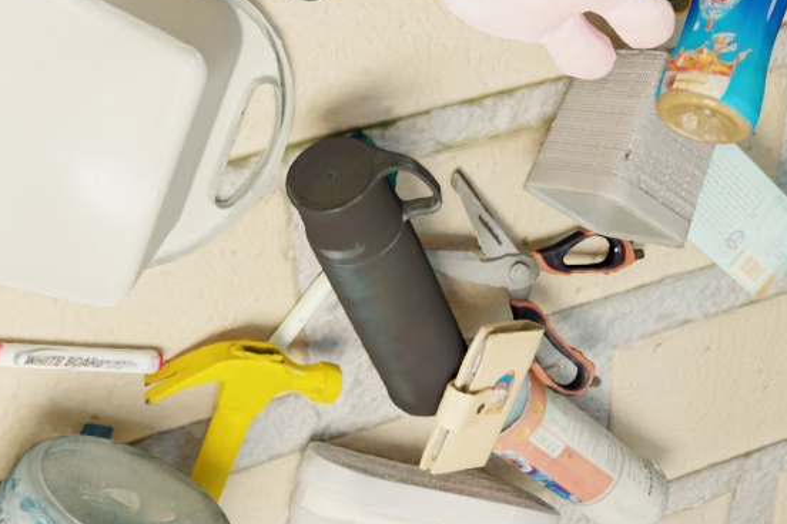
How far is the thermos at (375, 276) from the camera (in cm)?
86.5
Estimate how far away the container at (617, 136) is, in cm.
89.3
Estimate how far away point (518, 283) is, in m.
0.96
